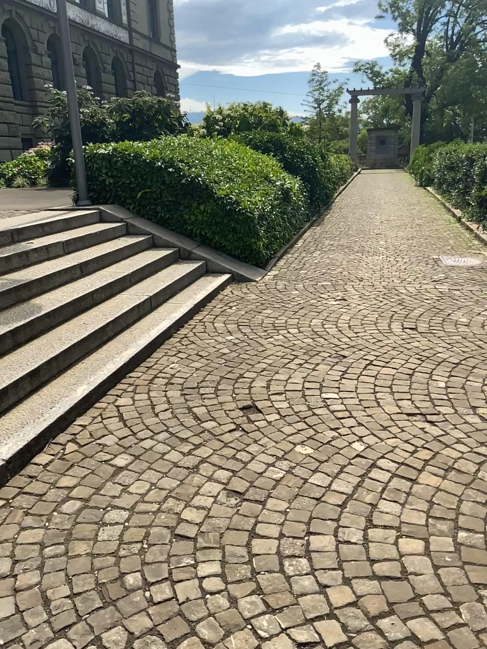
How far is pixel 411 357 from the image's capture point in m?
3.92

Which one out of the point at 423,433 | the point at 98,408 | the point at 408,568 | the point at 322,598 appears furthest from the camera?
the point at 98,408

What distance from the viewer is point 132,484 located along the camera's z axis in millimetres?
2502

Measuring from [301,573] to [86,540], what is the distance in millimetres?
856

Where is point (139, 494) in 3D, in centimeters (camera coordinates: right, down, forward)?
(-46, 80, 243)

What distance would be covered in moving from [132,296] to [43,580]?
3.11 metres

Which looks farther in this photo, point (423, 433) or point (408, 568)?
point (423, 433)

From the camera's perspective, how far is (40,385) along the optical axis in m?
3.22

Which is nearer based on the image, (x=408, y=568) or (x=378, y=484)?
(x=408, y=568)

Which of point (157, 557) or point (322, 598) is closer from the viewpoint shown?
point (322, 598)

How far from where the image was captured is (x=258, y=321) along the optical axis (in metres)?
4.90

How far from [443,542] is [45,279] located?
11.9ft

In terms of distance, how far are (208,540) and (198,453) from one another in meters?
0.66

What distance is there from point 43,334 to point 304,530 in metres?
2.33

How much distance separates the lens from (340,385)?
3.48m

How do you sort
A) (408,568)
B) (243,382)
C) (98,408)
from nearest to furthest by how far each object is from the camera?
(408,568) < (98,408) < (243,382)

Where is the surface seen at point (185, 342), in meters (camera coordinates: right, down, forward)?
(-0.46, 0.20, 4.31)

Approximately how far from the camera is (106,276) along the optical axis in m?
4.99

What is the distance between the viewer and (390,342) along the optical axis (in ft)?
14.0

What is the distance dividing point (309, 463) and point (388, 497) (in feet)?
1.38

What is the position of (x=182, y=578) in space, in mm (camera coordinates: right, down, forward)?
(-214, 935, 1936)

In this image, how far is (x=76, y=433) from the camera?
2930 mm

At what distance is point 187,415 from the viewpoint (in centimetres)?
314
